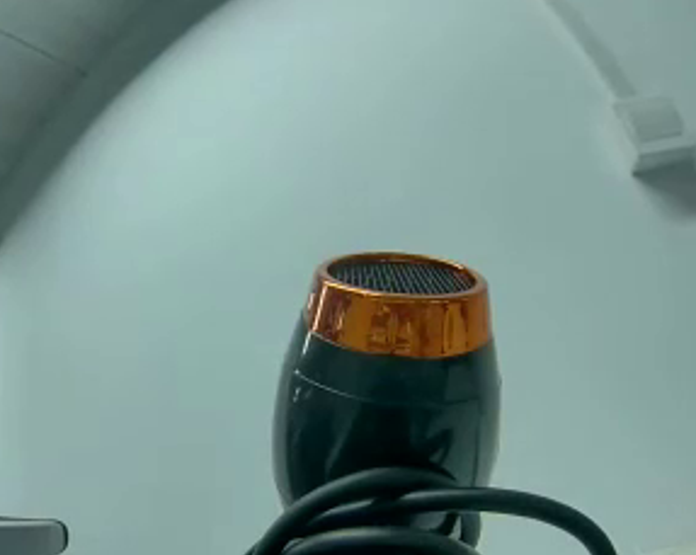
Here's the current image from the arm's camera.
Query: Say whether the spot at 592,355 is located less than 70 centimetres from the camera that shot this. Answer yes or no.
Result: Yes.
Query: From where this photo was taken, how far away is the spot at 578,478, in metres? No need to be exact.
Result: The spot at 578,478 sits 0.35 metres from the camera.
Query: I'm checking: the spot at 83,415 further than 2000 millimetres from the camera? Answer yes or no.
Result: No.
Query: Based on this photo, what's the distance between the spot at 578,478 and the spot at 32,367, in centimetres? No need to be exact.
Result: Measured point to point, the spot at 578,478 and the spot at 32,367 are 154 centimetres apart.
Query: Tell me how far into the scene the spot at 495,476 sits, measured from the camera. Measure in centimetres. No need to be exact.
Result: The estimated depth of the spot at 495,476 from the camera is 39 centimetres.
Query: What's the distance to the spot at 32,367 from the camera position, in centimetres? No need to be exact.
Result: The range from the camera to the spot at 32,367 is 101 centimetres.
